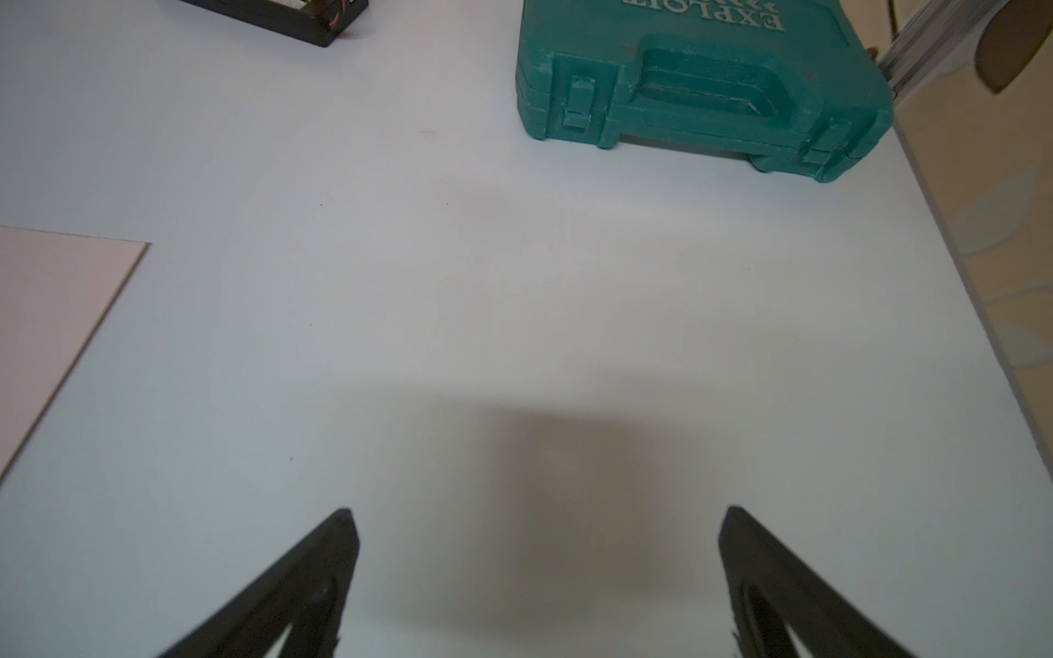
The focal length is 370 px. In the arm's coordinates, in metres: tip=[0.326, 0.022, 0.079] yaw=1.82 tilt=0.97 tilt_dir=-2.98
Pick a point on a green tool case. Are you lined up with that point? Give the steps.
Green tool case: pixel (754, 78)
Going straight down, the gripper lands at: (512, 537)
Offset right in the image ≈ 0.147 m
Offset up in the image ≈ 0.249 m
Image right, in the arm's axes = (cos(yaw), sin(yaw)) = (cos(1.82), sin(1.82)) = (-0.247, 0.969)
Image up, in the arm's axes = (-sin(yaw), cos(yaw)) = (-0.969, -0.247)
Move = offset right × image right + offset up × image up = 0.147 × (-0.247, 0.969) + 0.249 × (-0.969, -0.247) = (-0.278, 0.081) m
Target = tip + move = (0.326, 0.022) + (-0.278, 0.081) = (0.048, 0.103) m
Distance to move = √((-0.278)² + 0.081²) = 0.290 m
Lined up (within 0.02 m)? 0.290 ≥ 0.02, so no
